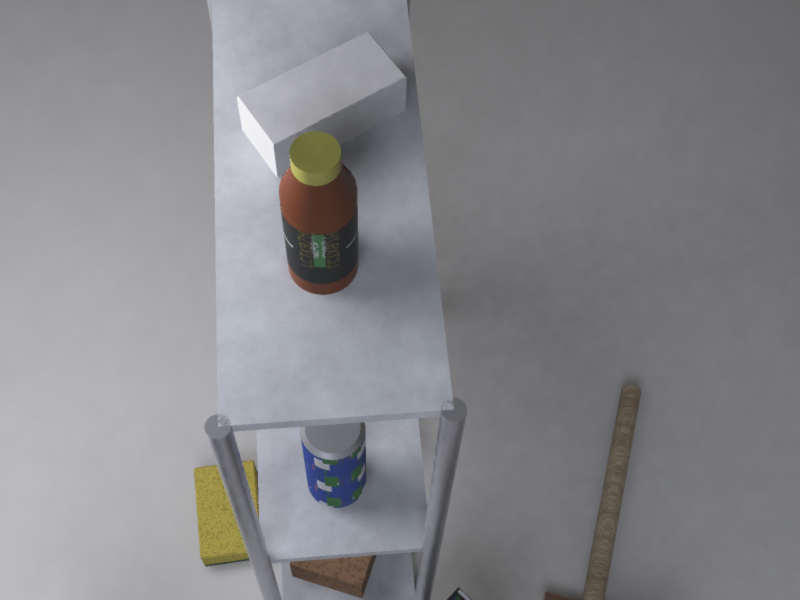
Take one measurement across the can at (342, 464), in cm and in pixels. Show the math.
Real span ≈ 5.0 cm
Opposite edges: (305, 468), (365, 463)
Span in pixels = √((365 - 305)² + (468 - 463)²) = 60 px
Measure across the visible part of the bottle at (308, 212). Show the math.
Real span ≈ 4.6 cm
Opposite edges: (281, 213), (357, 212)
Span in pixels = √((357 - 281)² + (213 - 212)²) = 76 px
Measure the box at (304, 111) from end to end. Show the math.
Real span ≈ 11.6 cm
Opposite edges: (250, 140), (395, 64)
Span in pixels = √((395 - 250)² + (140 - 64)²) = 164 px
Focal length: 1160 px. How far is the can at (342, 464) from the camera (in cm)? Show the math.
Depth = focal length · real span / span in pixels = 1160 · 5.0 / 60 = 96.7 cm
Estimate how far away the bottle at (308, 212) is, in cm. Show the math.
Depth = focal length · real span / span in pixels = 1160 · 4.6 / 76 = 70.2 cm
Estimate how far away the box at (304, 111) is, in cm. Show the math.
Depth = focal length · real span / span in pixels = 1160 · 11.6 / 164 = 82.0 cm
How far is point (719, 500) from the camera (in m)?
1.396
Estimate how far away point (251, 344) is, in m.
0.761
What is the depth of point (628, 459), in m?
1.397
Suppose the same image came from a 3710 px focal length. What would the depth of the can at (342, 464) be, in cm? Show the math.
Depth = focal length · real span / span in pixels = 3710 · 5.0 / 60 = 309.2 cm
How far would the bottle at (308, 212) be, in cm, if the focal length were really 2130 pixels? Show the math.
Depth = focal length · real span / span in pixels = 2130 · 4.6 / 76 = 128.9 cm
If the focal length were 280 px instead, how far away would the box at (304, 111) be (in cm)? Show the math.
Depth = focal length · real span / span in pixels = 280 · 11.6 / 164 = 19.8 cm
